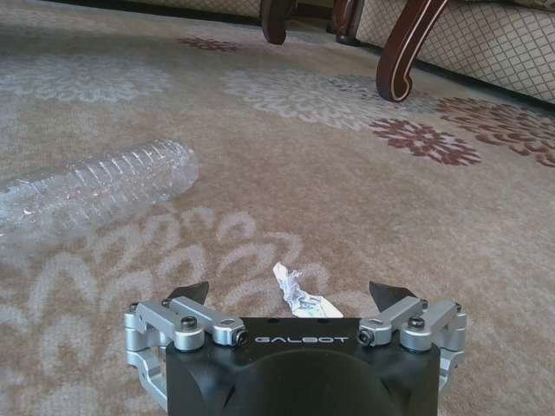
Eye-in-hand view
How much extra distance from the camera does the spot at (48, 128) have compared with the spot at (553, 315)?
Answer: 14.7 centimeters more distance.
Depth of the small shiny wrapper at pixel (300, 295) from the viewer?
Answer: Its depth is about 26.9 centimeters.
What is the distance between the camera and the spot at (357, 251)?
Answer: The depth is 34.6 centimeters.
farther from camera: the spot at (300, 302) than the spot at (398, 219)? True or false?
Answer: false
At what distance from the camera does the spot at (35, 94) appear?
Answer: The camera is 55.1 centimeters from the spot at (35, 94).
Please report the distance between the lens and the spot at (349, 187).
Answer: Depth: 45.5 centimeters.
